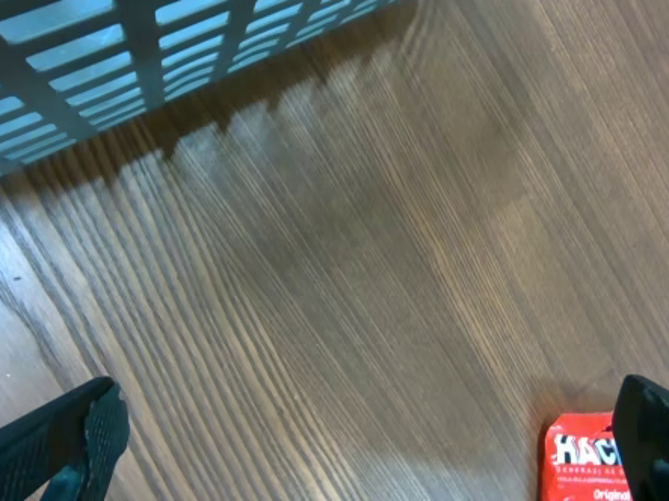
In the camera's picture, would you move the gripper up or down to point at the red snack packet?
Answer:
Nudge it down.
How far is the red snack packet laterally from where the fingertips are?
Answer:
Probably 15.6 cm right.
